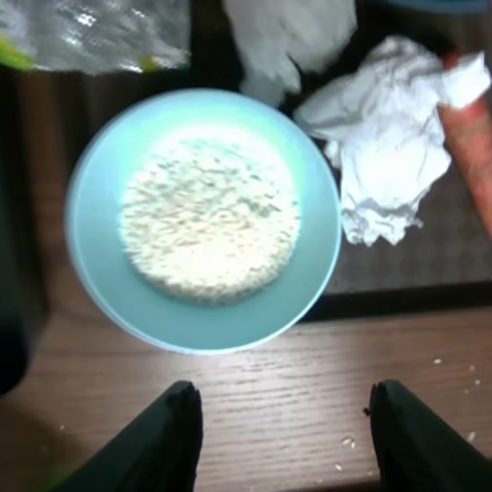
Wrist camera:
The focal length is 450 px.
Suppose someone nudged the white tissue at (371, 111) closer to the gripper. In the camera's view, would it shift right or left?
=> Left.
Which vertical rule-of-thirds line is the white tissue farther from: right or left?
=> Left.
